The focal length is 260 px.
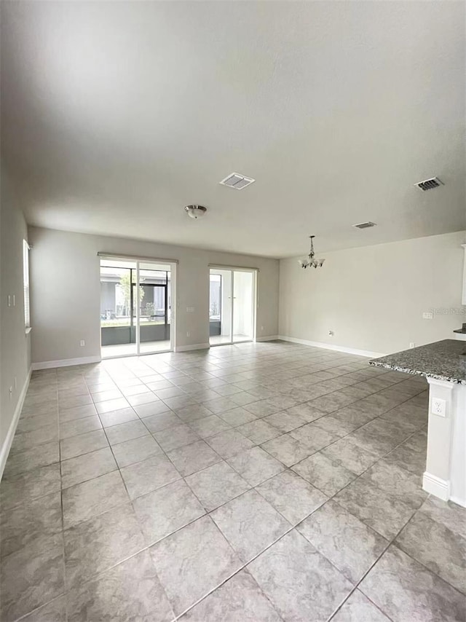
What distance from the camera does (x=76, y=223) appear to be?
4.70m

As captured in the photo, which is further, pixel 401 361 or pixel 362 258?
pixel 362 258

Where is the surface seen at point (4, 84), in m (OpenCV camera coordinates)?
(-1.40, -1.38, 1.58)

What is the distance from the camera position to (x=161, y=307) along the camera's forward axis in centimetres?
742

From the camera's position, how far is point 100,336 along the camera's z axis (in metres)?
5.90

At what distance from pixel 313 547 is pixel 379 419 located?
2087 mm

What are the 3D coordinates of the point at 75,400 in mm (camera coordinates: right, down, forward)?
(-2213, 1252, 3633)

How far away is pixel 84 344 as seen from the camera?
559 centimetres

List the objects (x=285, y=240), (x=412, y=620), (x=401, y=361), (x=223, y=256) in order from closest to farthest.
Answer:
(x=412, y=620)
(x=401, y=361)
(x=285, y=240)
(x=223, y=256)

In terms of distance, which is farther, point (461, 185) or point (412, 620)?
point (461, 185)

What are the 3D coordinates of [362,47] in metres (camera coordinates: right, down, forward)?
(0.67, -1.35, 1.33)

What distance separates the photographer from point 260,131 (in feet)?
6.54

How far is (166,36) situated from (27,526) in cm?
291

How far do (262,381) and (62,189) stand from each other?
13.2 feet

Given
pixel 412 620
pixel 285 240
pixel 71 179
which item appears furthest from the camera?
pixel 285 240

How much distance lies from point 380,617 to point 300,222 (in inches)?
172

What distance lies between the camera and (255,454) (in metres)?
2.41

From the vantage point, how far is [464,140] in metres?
2.10

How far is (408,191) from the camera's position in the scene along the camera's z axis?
10.2ft

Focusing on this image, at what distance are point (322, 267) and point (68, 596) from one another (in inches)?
298

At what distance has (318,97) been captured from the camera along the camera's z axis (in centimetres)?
165

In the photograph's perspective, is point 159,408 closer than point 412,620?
No

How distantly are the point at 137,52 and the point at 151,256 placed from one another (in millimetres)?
5162
